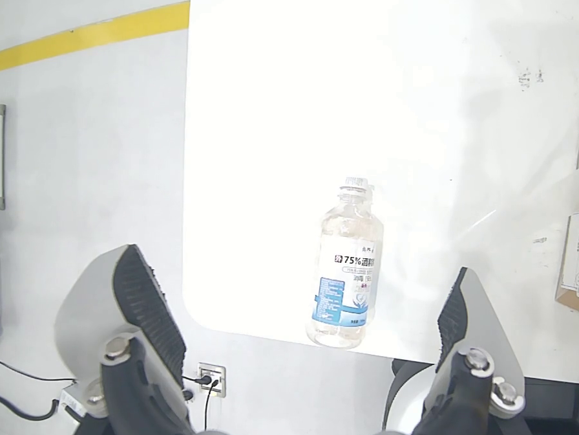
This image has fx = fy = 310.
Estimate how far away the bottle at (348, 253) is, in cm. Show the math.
Physical size ≈ 17.8 cm
Edges: (335, 347), (360, 178)
Size in the image = √((360 − 335)² + (347 − 178)²) = 171 px
Distance from the camera = focal length × physical size ÷ size in the image = 310 × 17.8 ÷ 171 = 32.3 cm
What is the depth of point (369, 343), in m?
0.371
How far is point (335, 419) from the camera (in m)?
1.012
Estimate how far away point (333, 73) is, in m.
0.358
